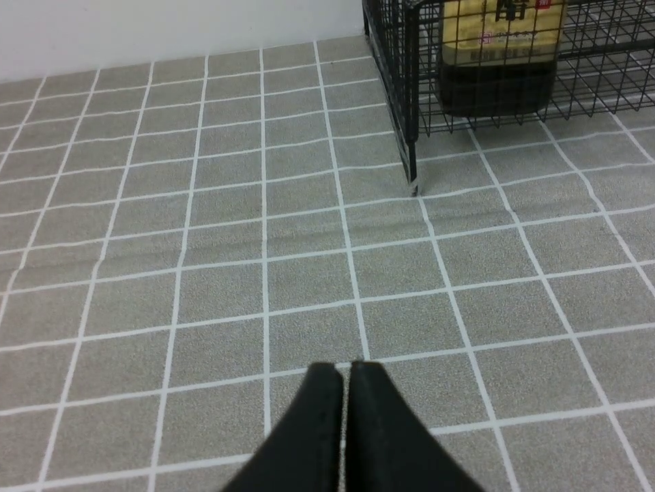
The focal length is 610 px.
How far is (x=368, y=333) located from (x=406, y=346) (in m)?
0.02

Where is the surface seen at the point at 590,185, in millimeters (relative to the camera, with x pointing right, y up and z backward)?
(158, 36, -372)

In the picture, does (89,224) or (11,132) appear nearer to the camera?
(89,224)

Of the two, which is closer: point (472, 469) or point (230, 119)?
point (472, 469)

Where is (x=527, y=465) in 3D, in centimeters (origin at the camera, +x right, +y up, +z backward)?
(7.9, -8.7, -24.4)

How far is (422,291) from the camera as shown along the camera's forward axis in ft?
1.04

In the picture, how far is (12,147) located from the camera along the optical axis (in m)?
0.47

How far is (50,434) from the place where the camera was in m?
0.27

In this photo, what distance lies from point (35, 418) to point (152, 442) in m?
0.06

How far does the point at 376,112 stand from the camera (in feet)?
1.50

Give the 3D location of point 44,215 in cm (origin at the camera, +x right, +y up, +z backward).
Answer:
(-18.2, 1.9, -39.8)

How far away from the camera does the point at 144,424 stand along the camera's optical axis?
0.27 meters

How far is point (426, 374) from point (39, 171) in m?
0.32

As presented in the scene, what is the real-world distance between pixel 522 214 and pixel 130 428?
0.24 metres

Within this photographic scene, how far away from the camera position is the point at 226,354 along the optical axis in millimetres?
299

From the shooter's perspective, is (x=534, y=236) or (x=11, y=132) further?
(x=11, y=132)

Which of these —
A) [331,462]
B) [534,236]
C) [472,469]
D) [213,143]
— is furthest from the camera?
[213,143]

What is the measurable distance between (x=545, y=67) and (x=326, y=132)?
0.15 meters

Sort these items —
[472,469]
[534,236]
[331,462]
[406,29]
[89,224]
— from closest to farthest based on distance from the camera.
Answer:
[331,462] → [472,469] → [406,29] → [534,236] → [89,224]

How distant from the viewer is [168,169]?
0.42 m

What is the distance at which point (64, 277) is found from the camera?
1.151 ft

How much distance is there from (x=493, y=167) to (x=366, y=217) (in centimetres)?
9.3

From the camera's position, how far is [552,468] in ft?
0.80
